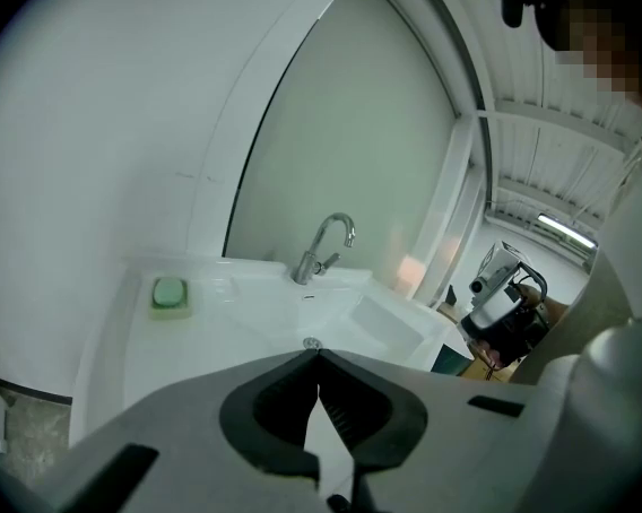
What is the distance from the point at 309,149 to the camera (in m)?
0.612

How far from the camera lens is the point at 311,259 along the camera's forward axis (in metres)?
0.547

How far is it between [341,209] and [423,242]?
1080mm

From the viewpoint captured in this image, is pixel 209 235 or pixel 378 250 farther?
pixel 378 250

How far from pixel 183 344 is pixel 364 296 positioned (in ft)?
2.168

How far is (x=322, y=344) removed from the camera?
523mm

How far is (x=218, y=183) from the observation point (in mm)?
361

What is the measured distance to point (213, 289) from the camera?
37.1 cm

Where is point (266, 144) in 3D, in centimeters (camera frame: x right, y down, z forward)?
(-18.4, -38.7, 51.5)

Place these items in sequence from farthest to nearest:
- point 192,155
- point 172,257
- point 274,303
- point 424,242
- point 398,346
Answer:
point 424,242 → point 398,346 → point 274,303 → point 172,257 → point 192,155

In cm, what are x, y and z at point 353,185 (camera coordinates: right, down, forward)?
(15.9, -35.1, 81.3)

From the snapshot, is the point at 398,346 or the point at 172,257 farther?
the point at 398,346

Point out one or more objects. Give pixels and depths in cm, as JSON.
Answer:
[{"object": "soap dish", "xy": [170, 294], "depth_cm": 26.5}]

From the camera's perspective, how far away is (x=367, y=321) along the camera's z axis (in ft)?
2.198

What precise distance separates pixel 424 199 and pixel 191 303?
166.7cm

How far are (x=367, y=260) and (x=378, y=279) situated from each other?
0.295m

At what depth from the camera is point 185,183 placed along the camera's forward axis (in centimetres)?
31.6

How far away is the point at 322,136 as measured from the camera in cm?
61.8
